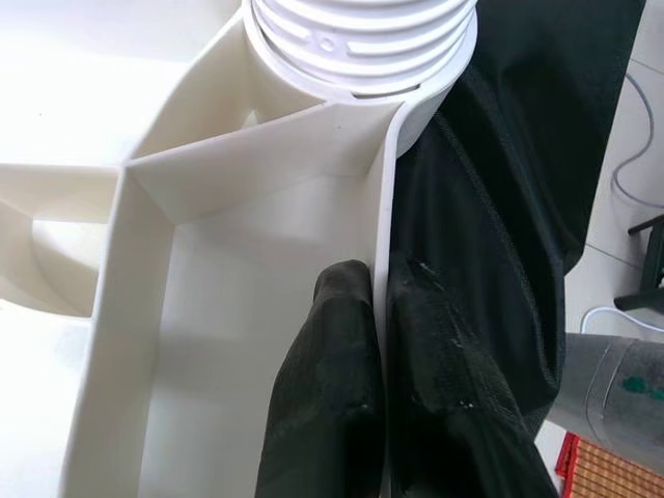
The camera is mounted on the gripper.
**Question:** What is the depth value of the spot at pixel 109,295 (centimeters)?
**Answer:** roughly 10.8 centimetres

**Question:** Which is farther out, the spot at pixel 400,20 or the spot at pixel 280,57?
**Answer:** the spot at pixel 280,57

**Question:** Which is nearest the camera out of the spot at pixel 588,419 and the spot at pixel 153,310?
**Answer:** the spot at pixel 153,310

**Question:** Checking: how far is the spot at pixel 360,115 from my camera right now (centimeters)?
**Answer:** roughly 10.9 centimetres

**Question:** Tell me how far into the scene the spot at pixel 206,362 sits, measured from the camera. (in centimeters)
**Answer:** roughly 12.2 centimetres

